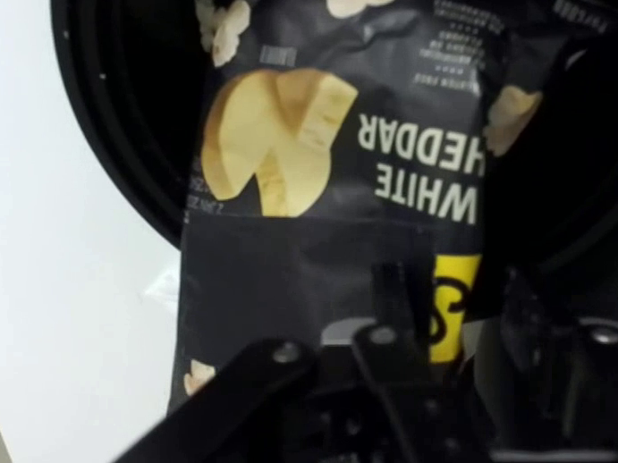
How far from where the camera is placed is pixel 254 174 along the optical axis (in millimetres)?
187

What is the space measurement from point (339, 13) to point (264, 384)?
0.340ft

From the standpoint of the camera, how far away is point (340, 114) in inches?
6.73

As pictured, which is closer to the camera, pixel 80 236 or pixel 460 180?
pixel 460 180

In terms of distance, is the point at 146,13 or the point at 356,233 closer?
the point at 356,233

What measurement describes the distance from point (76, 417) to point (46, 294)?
119mm

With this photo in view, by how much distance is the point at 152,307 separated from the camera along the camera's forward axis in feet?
1.128

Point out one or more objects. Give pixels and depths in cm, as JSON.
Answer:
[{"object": "popcorn packet", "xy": [328, 265], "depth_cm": 17.5}]

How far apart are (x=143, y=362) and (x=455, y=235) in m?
0.266

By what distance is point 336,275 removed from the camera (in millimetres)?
174

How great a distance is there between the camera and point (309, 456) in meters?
0.120

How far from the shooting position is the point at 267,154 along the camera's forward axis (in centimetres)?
18.4

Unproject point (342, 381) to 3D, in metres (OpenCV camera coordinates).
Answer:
(0.006, 0.027, 0.120)

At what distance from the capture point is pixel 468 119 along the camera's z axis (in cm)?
15.3

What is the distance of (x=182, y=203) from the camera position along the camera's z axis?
9.00 inches

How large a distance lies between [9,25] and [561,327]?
22.6 centimetres

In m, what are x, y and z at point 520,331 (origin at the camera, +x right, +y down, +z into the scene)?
(0.050, 0.024, 0.153)

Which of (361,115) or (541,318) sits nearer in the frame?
(541,318)
